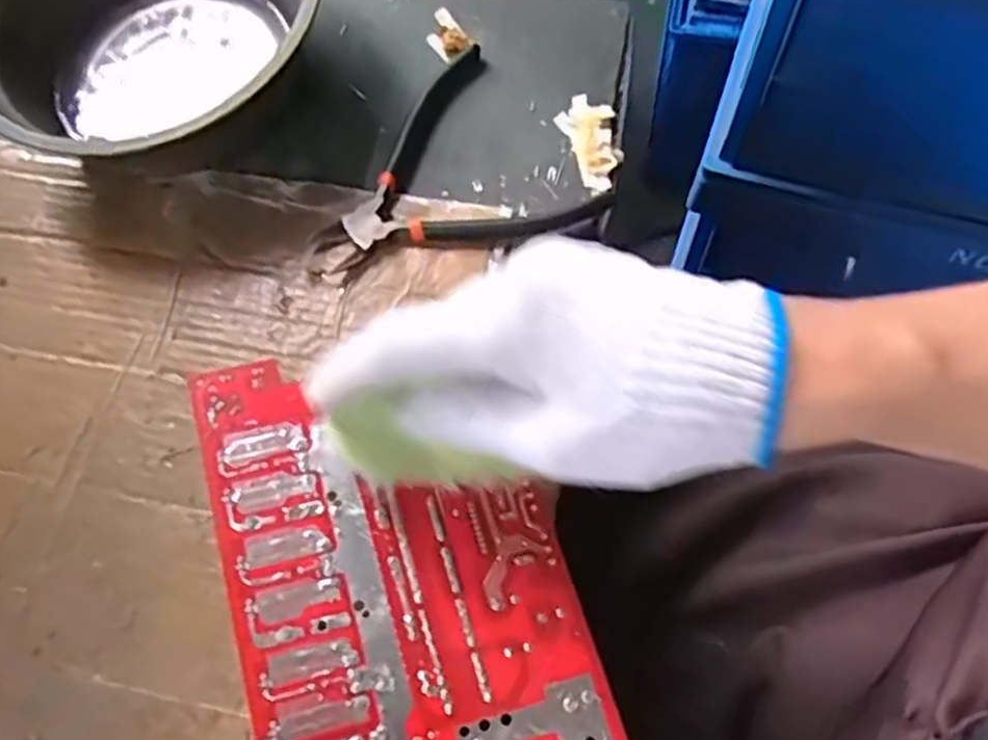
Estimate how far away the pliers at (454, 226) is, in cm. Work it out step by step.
Edges: (311, 272), (615, 104)
Actual span across the line of sight ≈ 18.2 cm
Span in pixels = √((615 − 311)² + (272 − 104)²) = 347 px
Focal length ≈ 790 px
Depth = focal length × actual span / span in pixels = 790 × 18.2 / 347 = 41.4 cm
